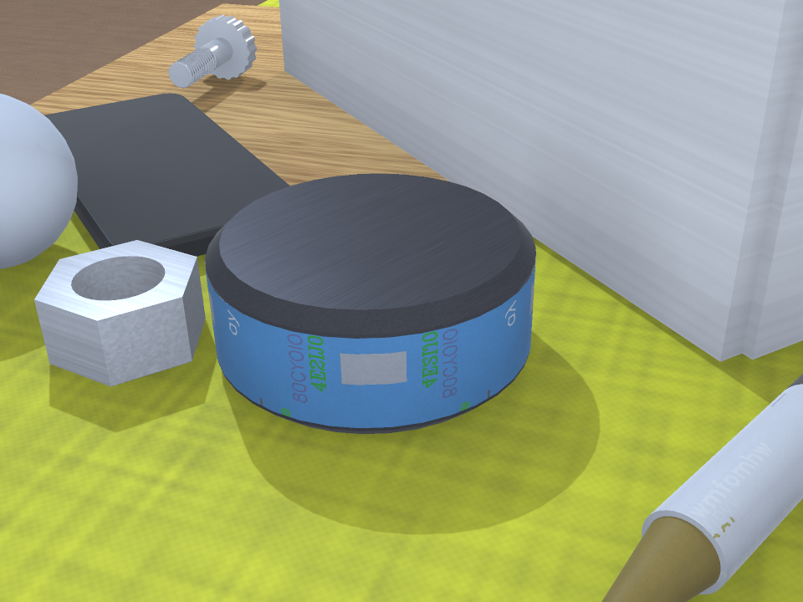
How far is it from the spot at pixel (739, 176) over to the phone at (159, 172) (m)?
0.205 m
How far is it from the can at (371, 301) over to the spot at pixel (3, 141) (m)?
0.132 m
How far is it from the spot at pixel (51, 43) over to the nut at (125, 324) (m)?
2.875 m
How far is it from the spot at pixel (547, 279) over to the bolt at (216, 52) (m)?
0.223 m
How far is it from the spot at pixel (743, 540) over to the spot at pixel (693, 458) (m)?
0.042 m
What depth does the camera see the nut at (125, 324) at (m)?
0.248 m
